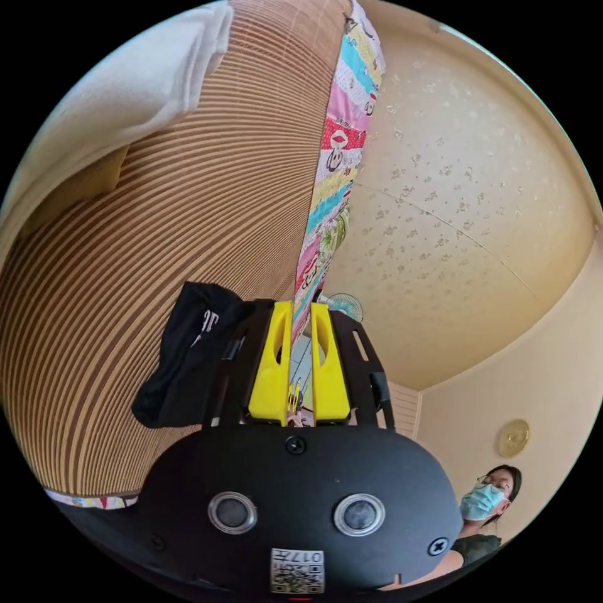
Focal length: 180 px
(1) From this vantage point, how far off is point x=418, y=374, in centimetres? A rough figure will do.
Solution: 238 centimetres
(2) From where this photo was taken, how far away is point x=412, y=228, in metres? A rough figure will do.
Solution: 1.04 metres
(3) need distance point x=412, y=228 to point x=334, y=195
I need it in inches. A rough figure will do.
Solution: 27 inches
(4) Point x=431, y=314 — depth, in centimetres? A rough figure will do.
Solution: 149 centimetres
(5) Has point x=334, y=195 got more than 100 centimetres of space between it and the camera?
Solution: No
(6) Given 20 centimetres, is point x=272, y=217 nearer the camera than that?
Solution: No
